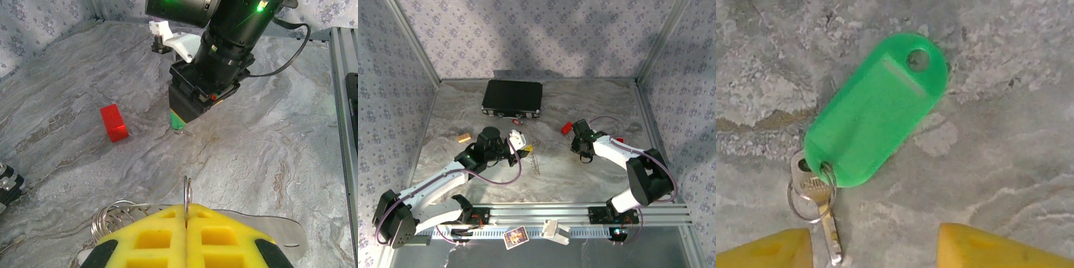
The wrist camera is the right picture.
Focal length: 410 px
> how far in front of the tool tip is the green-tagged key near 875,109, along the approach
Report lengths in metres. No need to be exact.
~0.03 m.
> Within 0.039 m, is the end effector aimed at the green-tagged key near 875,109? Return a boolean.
True
